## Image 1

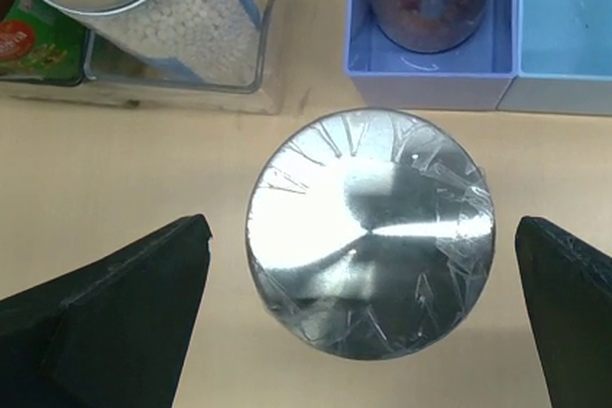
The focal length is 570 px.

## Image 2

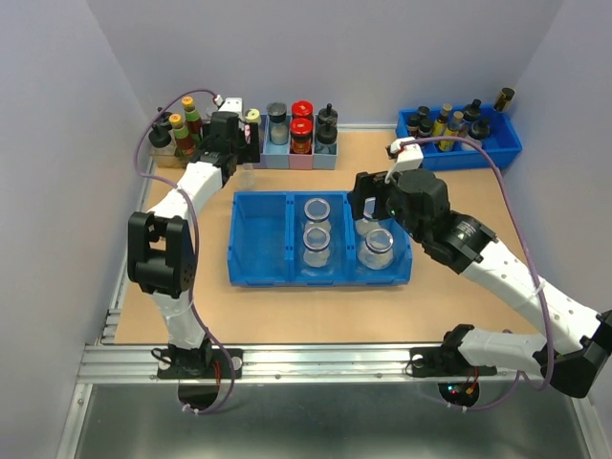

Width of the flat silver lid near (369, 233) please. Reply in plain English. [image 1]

For the flat silver lid near (369, 233), the width is 6.6 cm.

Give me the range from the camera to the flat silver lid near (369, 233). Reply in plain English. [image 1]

The flat silver lid near (369, 233) appears at a camera distance of 15.0 cm.

